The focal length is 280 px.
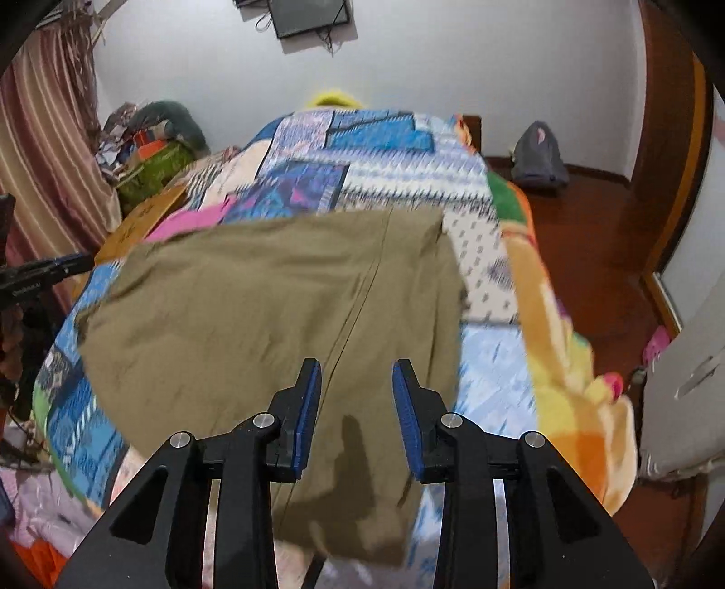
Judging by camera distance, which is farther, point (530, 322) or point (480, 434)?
point (530, 322)

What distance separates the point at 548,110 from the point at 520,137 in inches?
11.37

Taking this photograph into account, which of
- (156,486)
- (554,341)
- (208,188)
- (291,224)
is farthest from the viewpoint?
(208,188)

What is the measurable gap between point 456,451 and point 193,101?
6.872ft

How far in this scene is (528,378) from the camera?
0.19 meters

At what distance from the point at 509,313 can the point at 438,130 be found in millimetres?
463

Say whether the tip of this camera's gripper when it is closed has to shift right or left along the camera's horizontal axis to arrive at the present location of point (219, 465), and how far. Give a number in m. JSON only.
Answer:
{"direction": "left", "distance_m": 0.038}

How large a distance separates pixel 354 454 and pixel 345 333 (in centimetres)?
8.9

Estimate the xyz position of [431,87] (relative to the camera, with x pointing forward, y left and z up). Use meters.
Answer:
(1.163, -0.424, 1.172)

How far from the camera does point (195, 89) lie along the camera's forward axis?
1.19 metres

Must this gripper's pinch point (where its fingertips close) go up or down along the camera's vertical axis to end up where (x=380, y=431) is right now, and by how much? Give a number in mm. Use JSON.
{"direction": "down", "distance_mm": 45}

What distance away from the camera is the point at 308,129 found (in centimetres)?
67.6

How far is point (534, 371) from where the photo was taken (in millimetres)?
193

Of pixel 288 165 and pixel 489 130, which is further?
pixel 489 130

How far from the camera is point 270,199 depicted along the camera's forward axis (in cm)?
40.8

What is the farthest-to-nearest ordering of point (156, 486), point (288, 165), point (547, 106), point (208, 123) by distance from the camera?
1. point (208, 123)
2. point (547, 106)
3. point (288, 165)
4. point (156, 486)

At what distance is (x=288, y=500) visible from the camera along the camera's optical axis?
0.412ft

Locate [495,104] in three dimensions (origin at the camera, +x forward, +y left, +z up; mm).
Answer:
(1155, -806, 1123)

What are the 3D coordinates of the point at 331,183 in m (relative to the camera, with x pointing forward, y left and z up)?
(0.408, 0.034, 0.183)

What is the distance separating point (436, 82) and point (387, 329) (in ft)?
5.18

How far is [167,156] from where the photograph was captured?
4.328 ft

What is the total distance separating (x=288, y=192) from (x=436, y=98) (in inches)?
53.97

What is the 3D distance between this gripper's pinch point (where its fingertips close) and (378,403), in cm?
5.7

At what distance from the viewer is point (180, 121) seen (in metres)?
1.27

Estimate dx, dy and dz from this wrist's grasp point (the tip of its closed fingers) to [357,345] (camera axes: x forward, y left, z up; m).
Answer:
(0.074, -0.001, 0.004)

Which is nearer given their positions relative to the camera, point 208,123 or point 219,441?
point 219,441

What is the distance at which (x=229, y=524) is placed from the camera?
0.04 m
